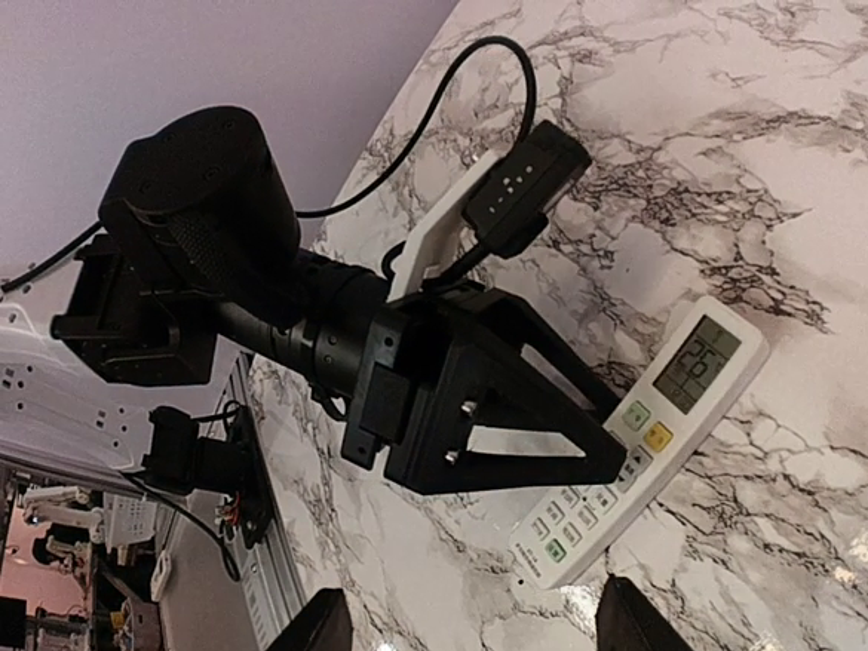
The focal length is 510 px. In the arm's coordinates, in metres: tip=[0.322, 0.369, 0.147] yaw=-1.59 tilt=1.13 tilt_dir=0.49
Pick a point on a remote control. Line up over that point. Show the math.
Remote control: at (714, 355)
Spot straight below the gripper: (710, 578)
Error right in the picture ~ 0.021 m
Error up in the picture ~ 0.087 m
Picture right, in the arm's axes = (cos(yaw), sin(yaw)) = (cos(-1.59), sin(-1.59)) = (-0.019, -1.000)
Picture up, in the arm's axes = (-sin(yaw), cos(yaw)) = (1.000, -0.019)
Move = error right * picture right + error up * picture up = 0.021 * (-0.019, -1.000) + 0.087 * (1.000, -0.019) = (0.087, -0.023) m
Goal = tip + move = (0.322, 0.369) + (0.087, -0.023) = (0.409, 0.346) m
Length of the move = sqrt(0.087**2 + (-0.023)**2) = 0.090 m
Lined up before moving (within 0.02 m)? 0.090 >= 0.02, so no
